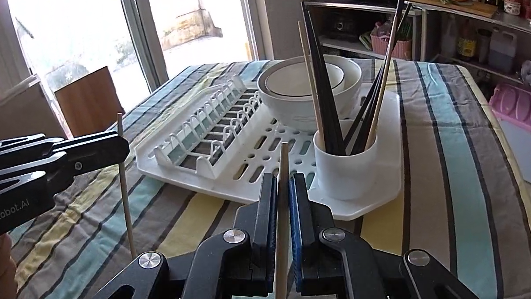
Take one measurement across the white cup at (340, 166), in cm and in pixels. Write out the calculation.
True size ≈ 6.4 cm
Endpoints: (316, 164), (376, 170)
Apparent size = √((376 − 316)² + (170 − 164)²) = 60 px
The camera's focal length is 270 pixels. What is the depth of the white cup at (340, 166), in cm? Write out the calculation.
Distance from the camera = focal length × true size / apparent size = 270 × 6.4 / 60 = 28.8 cm
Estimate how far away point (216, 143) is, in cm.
40.9
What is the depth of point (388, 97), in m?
0.436
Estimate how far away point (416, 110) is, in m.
0.418
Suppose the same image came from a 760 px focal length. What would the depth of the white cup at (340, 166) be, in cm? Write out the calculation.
Distance from the camera = focal length × true size / apparent size = 760 × 6.4 / 60 = 81.1 cm
